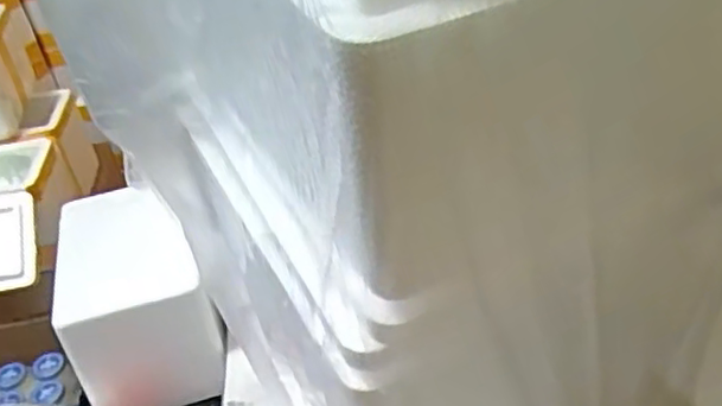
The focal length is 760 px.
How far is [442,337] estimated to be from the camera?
1.217 ft

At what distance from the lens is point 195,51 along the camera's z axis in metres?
0.52

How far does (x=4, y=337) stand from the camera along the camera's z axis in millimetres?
1123

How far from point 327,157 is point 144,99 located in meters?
0.33

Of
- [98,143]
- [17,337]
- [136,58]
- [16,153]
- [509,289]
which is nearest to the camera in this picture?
[509,289]

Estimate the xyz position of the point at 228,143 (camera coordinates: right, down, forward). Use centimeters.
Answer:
(-8.6, -3.9, 50.4)

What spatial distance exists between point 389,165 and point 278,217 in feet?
0.58

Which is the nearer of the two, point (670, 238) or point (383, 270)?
point (383, 270)

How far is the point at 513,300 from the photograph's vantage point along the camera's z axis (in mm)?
374

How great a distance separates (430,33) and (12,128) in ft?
3.79

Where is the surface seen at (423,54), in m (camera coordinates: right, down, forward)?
(0.022, -0.051, 0.263)

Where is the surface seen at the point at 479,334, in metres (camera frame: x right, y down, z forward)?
(0.061, 0.067, 0.385)

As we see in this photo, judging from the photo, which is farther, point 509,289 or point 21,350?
point 21,350

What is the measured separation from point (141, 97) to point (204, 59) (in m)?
0.11

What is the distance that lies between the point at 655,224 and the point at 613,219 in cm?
3.1

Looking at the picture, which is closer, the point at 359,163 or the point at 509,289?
the point at 359,163

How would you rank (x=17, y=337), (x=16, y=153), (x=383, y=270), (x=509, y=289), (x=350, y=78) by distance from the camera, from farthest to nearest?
(x=16, y=153), (x=17, y=337), (x=509, y=289), (x=383, y=270), (x=350, y=78)

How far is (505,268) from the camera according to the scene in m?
0.35

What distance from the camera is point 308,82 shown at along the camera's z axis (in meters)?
0.31

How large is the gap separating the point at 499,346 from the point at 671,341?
0.453ft

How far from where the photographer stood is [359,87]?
0.27m

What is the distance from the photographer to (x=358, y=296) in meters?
0.35

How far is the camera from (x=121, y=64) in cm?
59.0
